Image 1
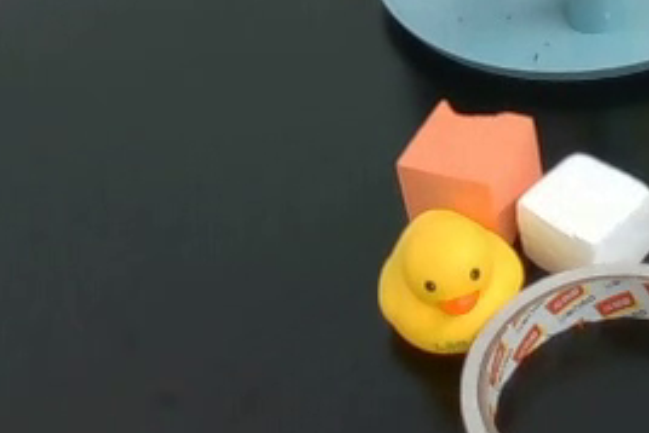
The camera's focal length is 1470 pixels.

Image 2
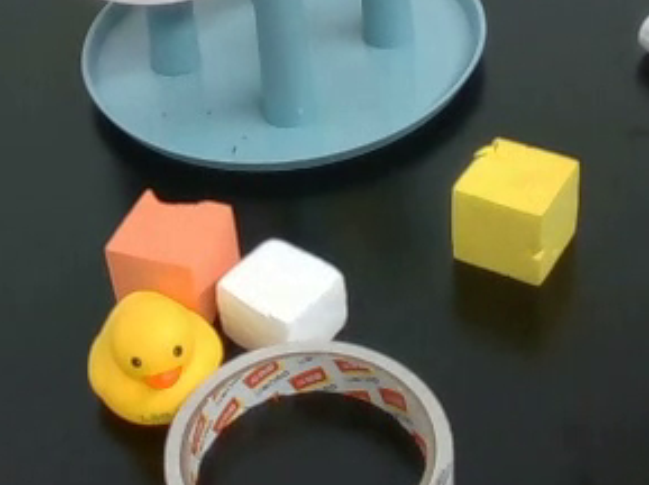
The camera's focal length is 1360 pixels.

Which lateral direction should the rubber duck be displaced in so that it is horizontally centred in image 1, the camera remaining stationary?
left

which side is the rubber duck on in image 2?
left

